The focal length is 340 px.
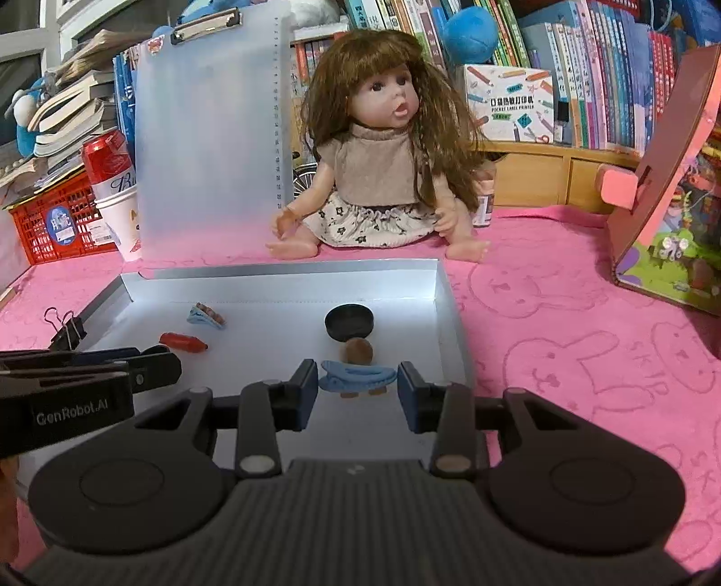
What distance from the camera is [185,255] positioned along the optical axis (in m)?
0.371

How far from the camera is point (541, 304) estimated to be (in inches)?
9.27

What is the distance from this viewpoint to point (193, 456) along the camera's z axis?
0.176 ft

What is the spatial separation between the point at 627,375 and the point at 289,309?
0.819 feet

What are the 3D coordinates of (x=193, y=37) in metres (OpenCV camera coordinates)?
(-0.207, -0.314, 0.297)

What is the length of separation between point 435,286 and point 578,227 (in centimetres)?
24.6

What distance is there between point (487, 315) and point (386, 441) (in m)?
0.126

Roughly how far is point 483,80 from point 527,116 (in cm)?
7.0

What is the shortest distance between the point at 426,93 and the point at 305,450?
0.311 metres

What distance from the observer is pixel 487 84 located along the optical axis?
0.322 meters

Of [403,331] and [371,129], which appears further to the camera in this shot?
[371,129]

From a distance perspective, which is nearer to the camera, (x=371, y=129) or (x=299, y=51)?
(x=371, y=129)

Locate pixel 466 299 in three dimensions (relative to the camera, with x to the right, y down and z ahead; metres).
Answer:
(0.085, 0.009, 0.252)

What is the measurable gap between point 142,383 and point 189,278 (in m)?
0.142

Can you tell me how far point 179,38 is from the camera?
29.4 centimetres

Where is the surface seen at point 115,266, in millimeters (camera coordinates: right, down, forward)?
(-341, -30, 385)

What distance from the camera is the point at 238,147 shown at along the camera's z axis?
0.339 metres

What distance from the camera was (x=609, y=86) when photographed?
1.006ft

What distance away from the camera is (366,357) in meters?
0.195

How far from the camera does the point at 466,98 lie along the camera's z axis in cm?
33.5

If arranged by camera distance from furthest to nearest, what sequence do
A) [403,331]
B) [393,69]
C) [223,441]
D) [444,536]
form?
1. [393,69]
2. [403,331]
3. [223,441]
4. [444,536]

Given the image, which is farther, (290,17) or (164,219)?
(164,219)

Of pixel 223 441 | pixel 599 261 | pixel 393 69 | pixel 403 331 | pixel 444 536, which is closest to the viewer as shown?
pixel 444 536
